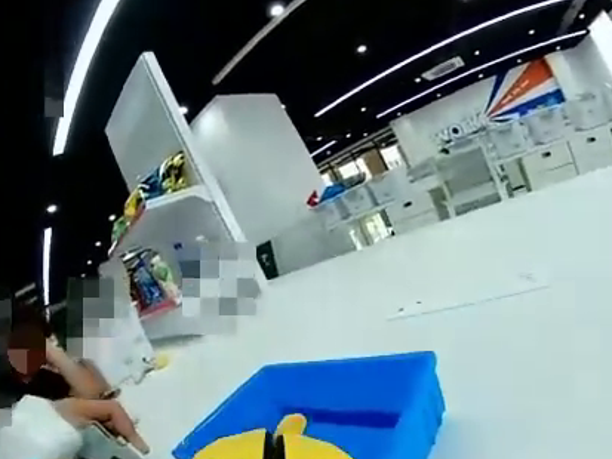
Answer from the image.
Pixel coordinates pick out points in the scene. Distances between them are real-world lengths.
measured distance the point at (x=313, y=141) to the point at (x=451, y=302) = 5.38 metres.
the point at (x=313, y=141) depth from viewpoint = 5.54 metres.
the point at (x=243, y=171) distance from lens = 2.95 metres.
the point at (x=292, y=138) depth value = 3.58 metres.
